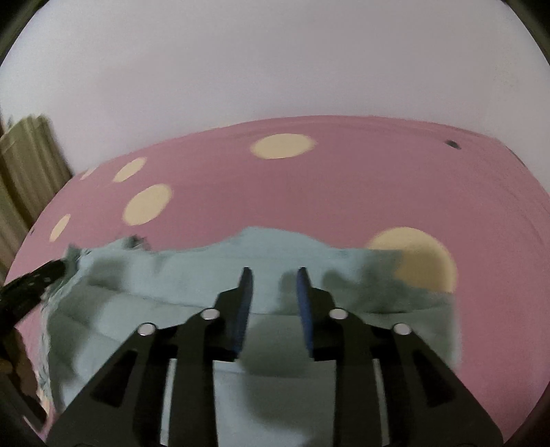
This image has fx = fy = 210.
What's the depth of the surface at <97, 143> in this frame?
roughly 55.9 centimetres
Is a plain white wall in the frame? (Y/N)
Y
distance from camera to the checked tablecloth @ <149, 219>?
not found
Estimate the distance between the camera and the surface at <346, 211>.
roughly 23.7 centimetres
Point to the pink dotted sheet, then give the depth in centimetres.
<309, 179>, 28.7 centimetres
